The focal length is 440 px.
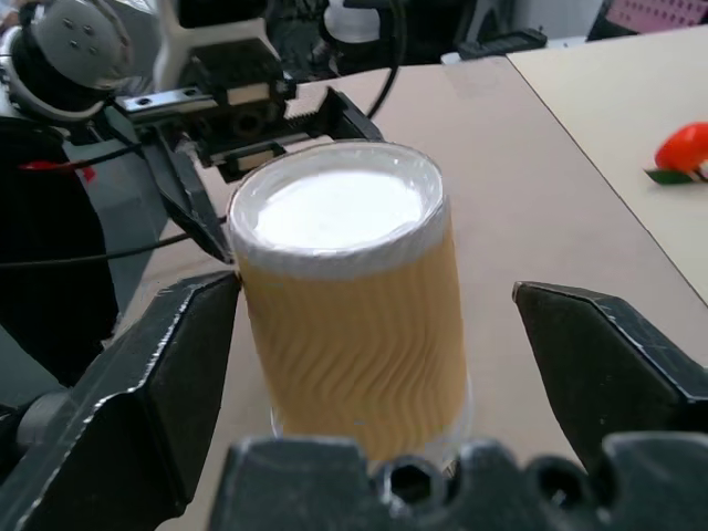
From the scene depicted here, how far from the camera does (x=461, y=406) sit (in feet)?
0.405

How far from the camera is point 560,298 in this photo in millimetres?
86

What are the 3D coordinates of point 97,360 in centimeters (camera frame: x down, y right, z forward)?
(1.4, -3.6, 6.3)

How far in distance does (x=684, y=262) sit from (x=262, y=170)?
295mm

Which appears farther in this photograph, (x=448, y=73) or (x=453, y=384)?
(x=448, y=73)

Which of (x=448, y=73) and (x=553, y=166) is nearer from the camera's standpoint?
(x=553, y=166)

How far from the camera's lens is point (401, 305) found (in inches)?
3.68

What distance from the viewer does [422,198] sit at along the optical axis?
0.105m

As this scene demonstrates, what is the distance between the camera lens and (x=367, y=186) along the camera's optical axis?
0.375 feet

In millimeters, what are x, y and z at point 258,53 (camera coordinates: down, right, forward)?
(-92, -39, 191)

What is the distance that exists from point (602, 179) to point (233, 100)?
1.032ft

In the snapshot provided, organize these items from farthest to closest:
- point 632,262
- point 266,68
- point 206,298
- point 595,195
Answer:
1. point 595,195
2. point 632,262
3. point 266,68
4. point 206,298

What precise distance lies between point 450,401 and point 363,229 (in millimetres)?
49

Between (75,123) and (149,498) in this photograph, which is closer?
(149,498)

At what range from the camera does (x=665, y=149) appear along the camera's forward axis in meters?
0.339

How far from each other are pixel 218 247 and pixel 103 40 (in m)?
0.175

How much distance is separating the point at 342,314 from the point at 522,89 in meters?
0.508

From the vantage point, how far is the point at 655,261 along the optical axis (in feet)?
0.950

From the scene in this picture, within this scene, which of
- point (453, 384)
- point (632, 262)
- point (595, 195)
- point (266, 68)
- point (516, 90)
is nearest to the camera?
point (453, 384)

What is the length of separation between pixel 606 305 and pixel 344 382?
0.179ft

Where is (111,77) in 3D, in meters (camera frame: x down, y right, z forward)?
(-0.111, -0.141, 0.259)

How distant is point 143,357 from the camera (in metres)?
0.063

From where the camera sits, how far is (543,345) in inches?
3.58
